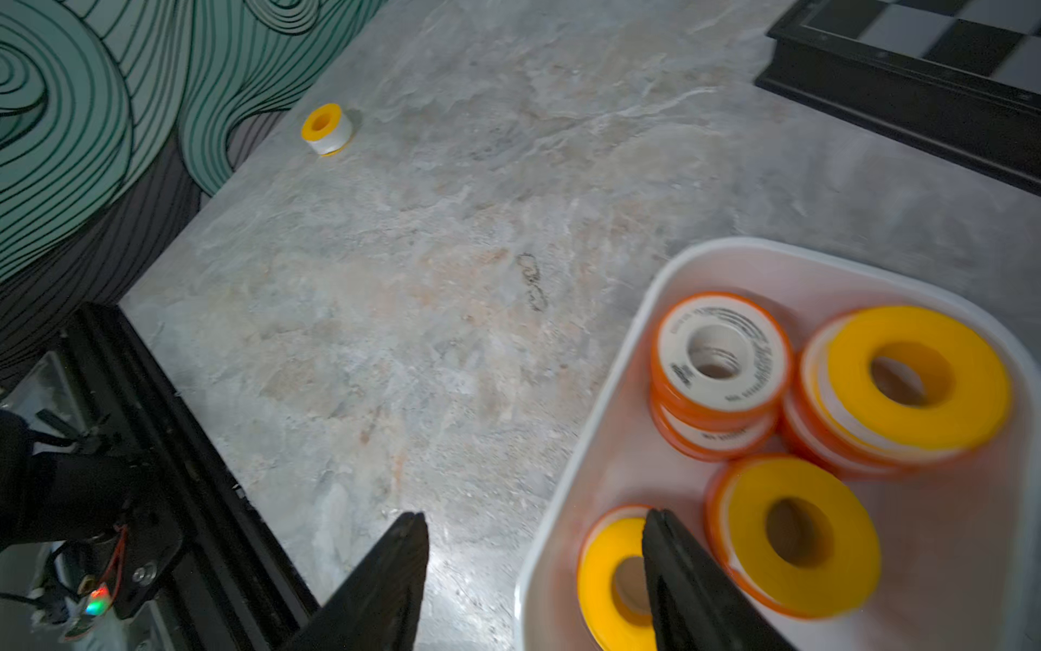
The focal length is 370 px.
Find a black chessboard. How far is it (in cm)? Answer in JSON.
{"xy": [912, 64], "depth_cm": 24.5}
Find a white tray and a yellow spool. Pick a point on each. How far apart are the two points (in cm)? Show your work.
White tray: pixel (956, 518), depth ≈ 18.5 cm
Yellow spool: pixel (959, 369), depth ≈ 15.6 cm
Offset in the image plane ≈ 8.1 cm
Depth offset = 18.5 − 15.6 = 2.9 cm
Total distance = √(offset in the image plane² + depth offset²) = √(8.1² + 2.9²) = 8.6 cm
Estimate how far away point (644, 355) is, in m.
0.21
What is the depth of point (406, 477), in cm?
27.5
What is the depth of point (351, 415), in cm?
30.9
